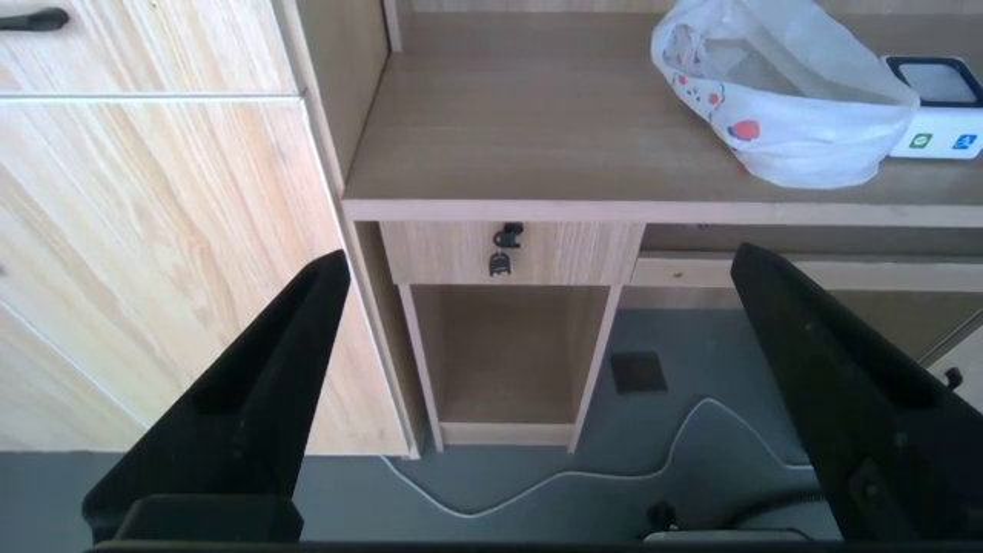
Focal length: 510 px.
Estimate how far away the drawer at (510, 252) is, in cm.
59.5
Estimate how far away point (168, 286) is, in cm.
63.2
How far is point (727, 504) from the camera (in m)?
1.013
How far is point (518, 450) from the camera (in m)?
1.090
